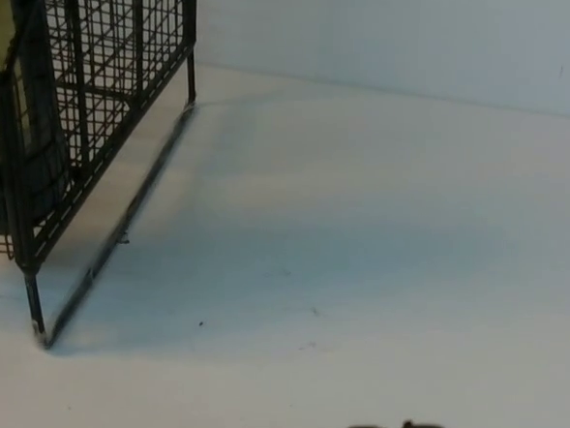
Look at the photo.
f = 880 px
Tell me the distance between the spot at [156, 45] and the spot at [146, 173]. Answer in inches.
About 2.7 in apart.
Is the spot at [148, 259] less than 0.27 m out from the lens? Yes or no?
no
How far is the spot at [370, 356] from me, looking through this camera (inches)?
About 14.4 in from the camera.
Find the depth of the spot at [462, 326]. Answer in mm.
The spot at [462, 326] sits about 386 mm away.
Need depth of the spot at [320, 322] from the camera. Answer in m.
Roughly 0.384 m from the viewpoint.
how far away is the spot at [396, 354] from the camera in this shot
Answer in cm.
It's about 36.8 cm away.
